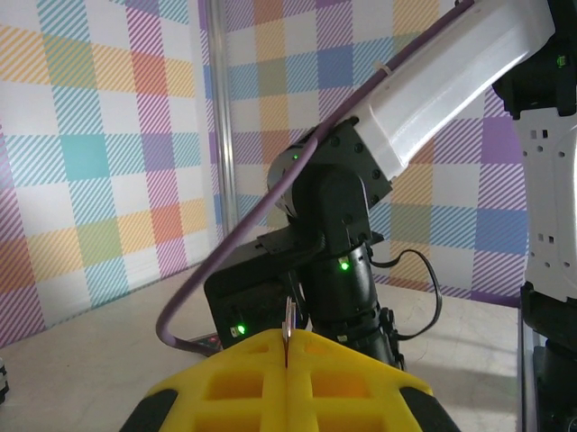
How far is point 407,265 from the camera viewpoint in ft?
2.65

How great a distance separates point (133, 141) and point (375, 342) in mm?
717

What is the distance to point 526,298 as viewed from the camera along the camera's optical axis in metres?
0.39

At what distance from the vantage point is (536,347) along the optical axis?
500 mm

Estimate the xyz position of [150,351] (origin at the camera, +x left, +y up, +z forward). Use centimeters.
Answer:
(20.8, -20.9, 54.8)

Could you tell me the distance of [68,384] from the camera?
475 millimetres

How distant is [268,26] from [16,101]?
57.3 centimetres

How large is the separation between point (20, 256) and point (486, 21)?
0.74 m

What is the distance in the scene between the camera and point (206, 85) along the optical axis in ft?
3.14

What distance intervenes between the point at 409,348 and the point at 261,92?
2.326 feet

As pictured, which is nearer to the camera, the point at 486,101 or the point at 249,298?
the point at 249,298

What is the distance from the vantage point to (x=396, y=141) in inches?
9.35

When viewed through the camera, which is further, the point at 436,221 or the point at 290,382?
the point at 436,221

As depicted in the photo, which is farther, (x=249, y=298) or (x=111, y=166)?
(x=111, y=166)

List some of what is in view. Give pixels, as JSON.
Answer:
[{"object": "keyring", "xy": [288, 317]}]

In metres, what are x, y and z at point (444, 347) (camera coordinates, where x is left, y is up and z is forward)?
(-0.240, -0.194, 0.522)

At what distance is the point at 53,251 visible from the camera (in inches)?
25.97

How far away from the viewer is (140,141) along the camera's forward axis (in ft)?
2.63
